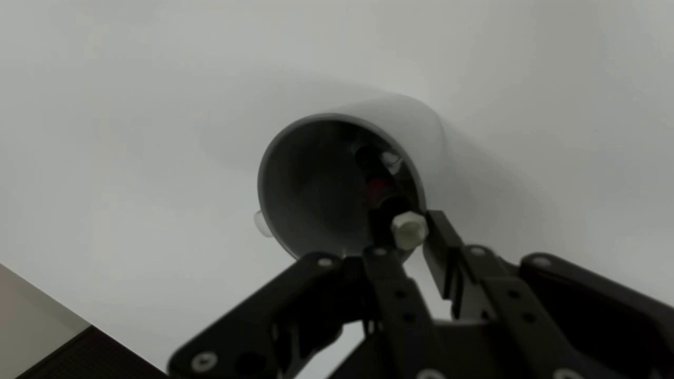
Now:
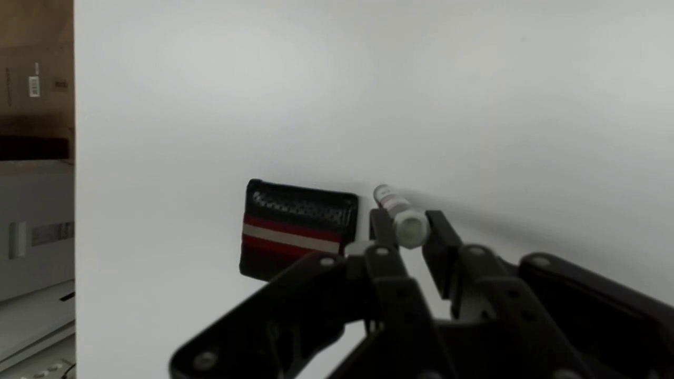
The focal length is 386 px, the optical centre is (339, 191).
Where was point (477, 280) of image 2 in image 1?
on the gripper
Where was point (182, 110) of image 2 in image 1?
out of view
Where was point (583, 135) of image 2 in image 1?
out of view
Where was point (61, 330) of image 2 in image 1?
out of view
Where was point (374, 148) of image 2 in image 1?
out of view
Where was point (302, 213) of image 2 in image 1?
out of view
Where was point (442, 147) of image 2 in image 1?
out of view
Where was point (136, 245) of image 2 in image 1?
out of view
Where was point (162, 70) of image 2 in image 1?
out of view
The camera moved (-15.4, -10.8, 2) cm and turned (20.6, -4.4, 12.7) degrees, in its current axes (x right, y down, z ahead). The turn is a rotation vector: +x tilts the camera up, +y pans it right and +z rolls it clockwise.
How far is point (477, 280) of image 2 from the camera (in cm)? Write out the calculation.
Same point in image 1: it moves with the camera, so can't triangulate
Estimated depth ≈ 10.7 cm
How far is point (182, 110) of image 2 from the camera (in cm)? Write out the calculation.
Same point in image 1: out of view, so can't triangulate
Estimated depth ≈ 39.2 cm
